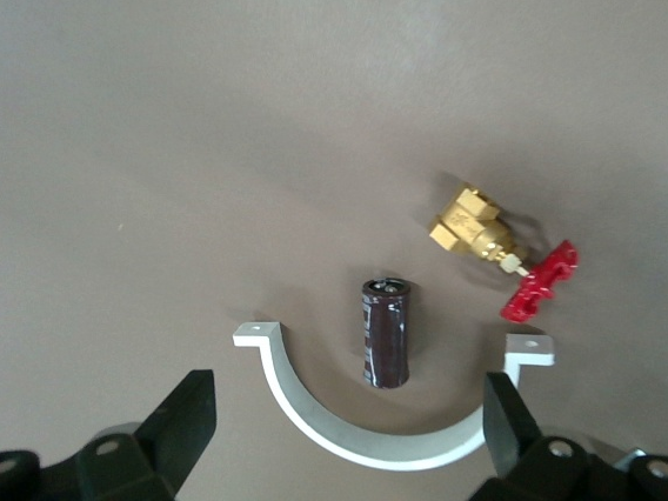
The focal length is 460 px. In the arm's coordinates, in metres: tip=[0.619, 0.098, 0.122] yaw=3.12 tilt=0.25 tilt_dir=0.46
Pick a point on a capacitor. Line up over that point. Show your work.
Capacitor: pixel (387, 333)
Where the gripper would land: (399, 294)
Gap right in the picture ≈ -0.007 m
Gap up in the picture ≈ -0.022 m
Picture right, in the arm's axes = (cos(yaw), sin(yaw)) = (cos(3.12), sin(3.12)) = (-1.000, 0.022)
Picture up, in the arm's axes = (-sin(yaw), cos(yaw)) = (-0.022, -1.000)
Move = gap right × picture right + gap up × picture up = -0.007 × (-1.000, 0.022) + (-0.022) × (-0.022, -1.000) = (0.007, 0.022) m
Goal = tip + move = (0.619, 0.098) + (0.007, 0.022) = (0.626, 0.120) m
Length of the move = √(0.007² + 0.022²) = 0.023 m
Lined up already (within 0.02 m)? 0.023 ≥ 0.02, so no
